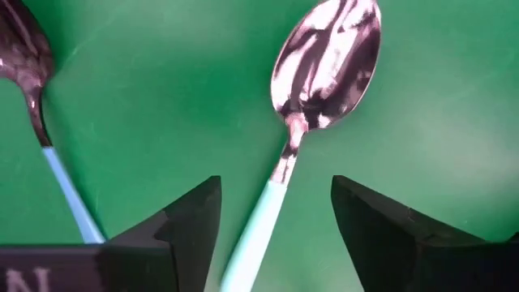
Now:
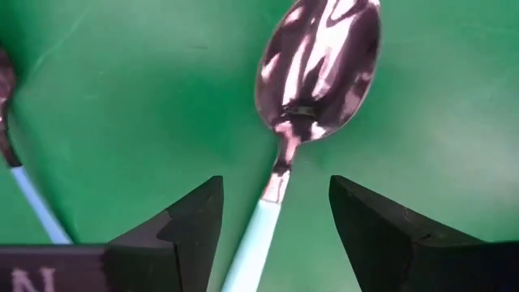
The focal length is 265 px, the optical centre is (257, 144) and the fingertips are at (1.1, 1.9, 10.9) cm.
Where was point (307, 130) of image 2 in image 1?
[314, 119]
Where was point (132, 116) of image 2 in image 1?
[154, 104]
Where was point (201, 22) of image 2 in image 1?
[220, 21]
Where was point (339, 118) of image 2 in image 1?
[341, 110]
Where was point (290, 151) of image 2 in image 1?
[298, 138]
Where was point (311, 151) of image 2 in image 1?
[316, 140]
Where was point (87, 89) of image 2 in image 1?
[115, 78]
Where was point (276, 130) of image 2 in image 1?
[285, 119]
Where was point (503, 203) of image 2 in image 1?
[485, 196]
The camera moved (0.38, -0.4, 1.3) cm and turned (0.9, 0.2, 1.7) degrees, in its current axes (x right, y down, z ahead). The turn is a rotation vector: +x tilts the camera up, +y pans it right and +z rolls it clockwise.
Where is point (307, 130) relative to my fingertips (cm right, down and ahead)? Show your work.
In image 1: (314, 119)
Lens distortion: small
Corrected for the turn = (314, 119) rotated by (-0.9, -0.2, -1.7) degrees = (312, 122)
Parallax in y = 122 − 130 = -8 px, too small to triangulate
Depth by eye ≈ 9.8 cm
Right of the camera = (x − centre x) × depth ÷ focal length = (307 − 257) × 9.8 ÷ 265 = 1.8 cm
Down from the camera = (y − centre y) × depth ÷ focal length = (130 − 144) × 9.8 ÷ 265 = -0.5 cm
Offset = (right, down, depth) − fingertips = (1.8, -0.5, 9.8) − (1.1, 1.9, 10.9) = (0.7, -2.4, -1.1) cm
Would closing now pinch that exact spot? no
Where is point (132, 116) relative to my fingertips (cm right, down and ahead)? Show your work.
In image 1: (154, 104)
Lens distortion: small
Corrected for the turn = (154, 104) rotated by (-0.9, -0.2, -1.7) degrees = (152, 111)
Parallax in x = 152 − 132 = 20 px
Pixels from centre = 152 − 257 = -105 px
Depth = (focal length × move right − pixels from centre × move ahead) ÷ parallax = (265 × 0.38 − (-105) × 1.3) ÷ 20 = (100.7 − (-136.5)) ÷ 20 = 237.2 ÷ 20 = 11.9 cm
Right of the camera = (x − centre x) × depth ÷ focal length = (132 − 257) × 11.9 ÷ 265 = -5.6 cm
Down from the camera = (y − centre y) × depth ÷ focal length = (116 − 144) × 11.9 ÷ 265 = -1.3 cm
Offset = (right, down, depth) − fingertips = (-5.6, -1.3, 11.9) − (1.1, 1.9, 10.9) = (-6.7, -3.2, 1.0) cm
Would closing now pinch that exact spot? no
